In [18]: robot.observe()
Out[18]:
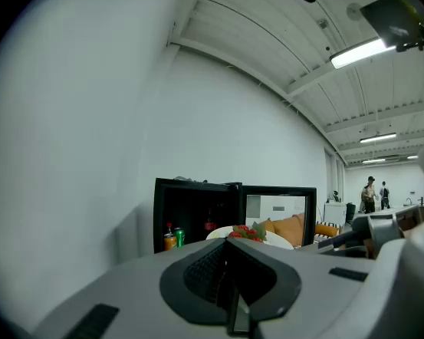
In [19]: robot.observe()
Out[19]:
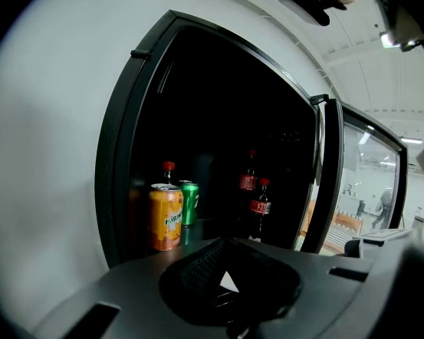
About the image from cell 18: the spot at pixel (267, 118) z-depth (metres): 1.47
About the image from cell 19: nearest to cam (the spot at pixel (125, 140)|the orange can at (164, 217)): spot at pixel (125, 140)
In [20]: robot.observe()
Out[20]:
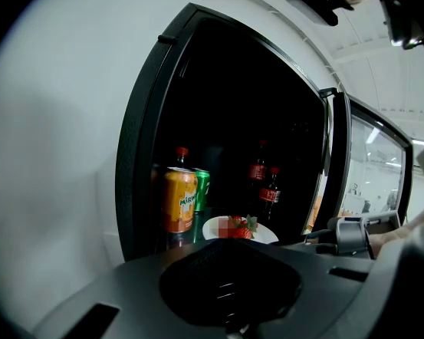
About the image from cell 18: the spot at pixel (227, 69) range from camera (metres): 1.35
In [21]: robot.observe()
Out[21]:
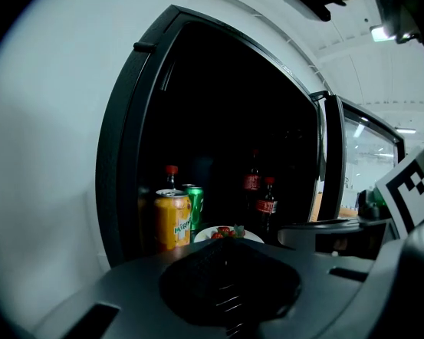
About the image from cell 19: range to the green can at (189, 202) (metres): 0.29
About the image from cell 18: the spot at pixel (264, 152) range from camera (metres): 1.36
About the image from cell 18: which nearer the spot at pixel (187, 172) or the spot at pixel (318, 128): spot at pixel (187, 172)
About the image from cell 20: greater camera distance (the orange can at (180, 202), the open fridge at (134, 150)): orange can
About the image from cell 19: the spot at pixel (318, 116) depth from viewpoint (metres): 0.21
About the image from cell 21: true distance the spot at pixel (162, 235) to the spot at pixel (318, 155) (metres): 0.36
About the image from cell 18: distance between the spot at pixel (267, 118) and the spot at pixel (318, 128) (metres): 1.80
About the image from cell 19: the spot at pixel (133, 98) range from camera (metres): 0.09
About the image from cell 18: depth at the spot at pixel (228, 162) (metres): 1.16
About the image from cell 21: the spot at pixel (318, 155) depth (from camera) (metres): 0.21
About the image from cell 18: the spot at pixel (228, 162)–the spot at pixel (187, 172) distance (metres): 0.42
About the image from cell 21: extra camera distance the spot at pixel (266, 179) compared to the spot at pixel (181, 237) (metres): 0.12
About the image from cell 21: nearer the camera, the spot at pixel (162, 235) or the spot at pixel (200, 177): spot at pixel (162, 235)
